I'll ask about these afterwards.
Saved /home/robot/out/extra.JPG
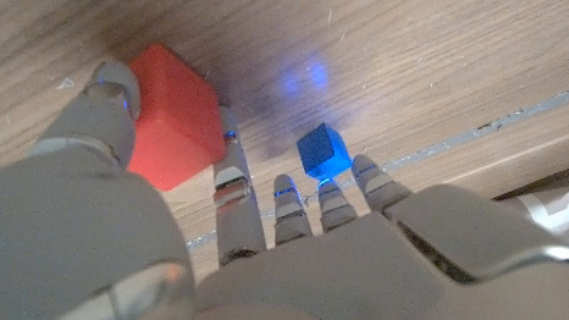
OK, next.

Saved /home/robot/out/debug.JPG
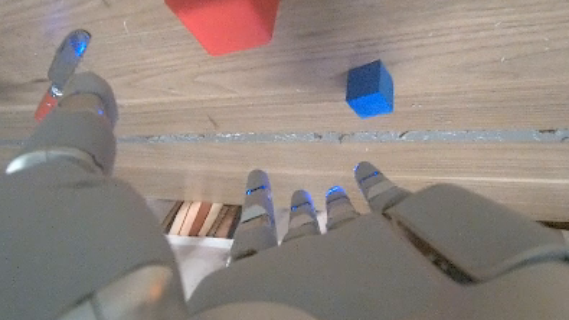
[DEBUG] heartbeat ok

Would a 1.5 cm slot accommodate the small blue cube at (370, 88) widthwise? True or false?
False.
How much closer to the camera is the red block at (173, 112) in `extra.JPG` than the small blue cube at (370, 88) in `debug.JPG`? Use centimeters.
9.0 cm.
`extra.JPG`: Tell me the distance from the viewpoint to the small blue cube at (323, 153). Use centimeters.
20.9 cm.
